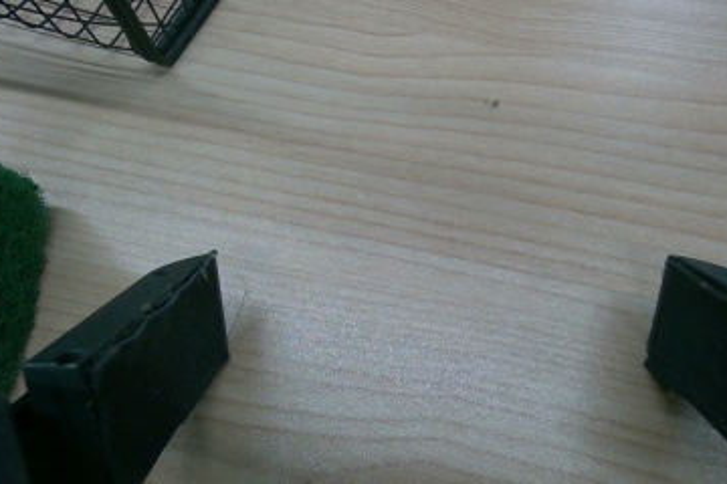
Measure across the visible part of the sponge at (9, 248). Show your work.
True size ≈ 4.8 cm
Edge pixels: (9, 170), (9, 390)
Size in the image = 390 − 170 = 220 px
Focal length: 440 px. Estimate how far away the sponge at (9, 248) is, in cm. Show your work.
Distance from the camera = focal length × true size / size in the image = 440 × 4.8 / 220 = 9.6 cm
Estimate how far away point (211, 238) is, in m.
0.109
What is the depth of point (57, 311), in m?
0.101
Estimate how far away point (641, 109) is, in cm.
12.8
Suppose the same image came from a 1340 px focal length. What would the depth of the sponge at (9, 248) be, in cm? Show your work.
Distance from the camera = focal length × true size / size in the image = 1340 × 4.8 / 220 = 29.2 cm
